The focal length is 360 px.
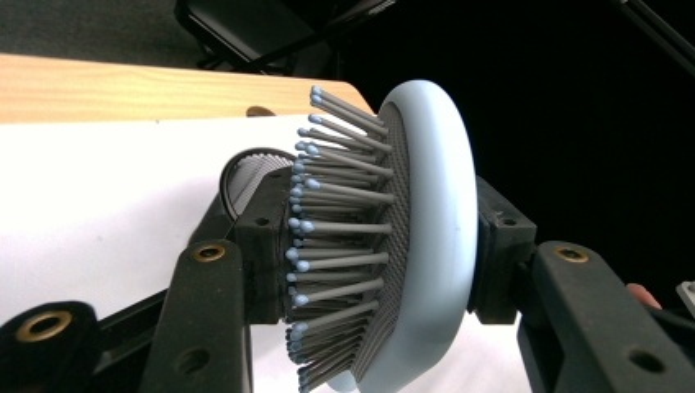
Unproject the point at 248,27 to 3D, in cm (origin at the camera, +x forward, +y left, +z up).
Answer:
(93.8, 26.2, 45.0)

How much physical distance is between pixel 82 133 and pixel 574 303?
360mm

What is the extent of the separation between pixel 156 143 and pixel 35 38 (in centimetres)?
110.2

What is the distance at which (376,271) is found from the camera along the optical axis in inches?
3.52

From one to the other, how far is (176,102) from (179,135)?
0.072 m

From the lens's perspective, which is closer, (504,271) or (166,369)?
(166,369)

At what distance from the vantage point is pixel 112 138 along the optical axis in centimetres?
31.0

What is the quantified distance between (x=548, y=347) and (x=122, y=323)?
0.083 metres

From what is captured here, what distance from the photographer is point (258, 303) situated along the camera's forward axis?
0.085m

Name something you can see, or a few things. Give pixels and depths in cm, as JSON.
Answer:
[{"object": "bristles", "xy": [328, 238], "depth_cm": 9.2}, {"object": "hairbrush", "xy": [435, 238], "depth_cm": 7.6}]

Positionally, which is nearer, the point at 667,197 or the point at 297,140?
the point at 297,140

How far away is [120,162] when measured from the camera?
302 mm

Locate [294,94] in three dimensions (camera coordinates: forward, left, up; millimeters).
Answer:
(542, 80, 156)

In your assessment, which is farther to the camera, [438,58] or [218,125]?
[438,58]

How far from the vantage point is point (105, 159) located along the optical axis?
29.6 cm

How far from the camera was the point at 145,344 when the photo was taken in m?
0.066

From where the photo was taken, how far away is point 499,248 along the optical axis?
8.1cm

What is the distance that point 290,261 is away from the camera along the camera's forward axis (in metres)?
0.083
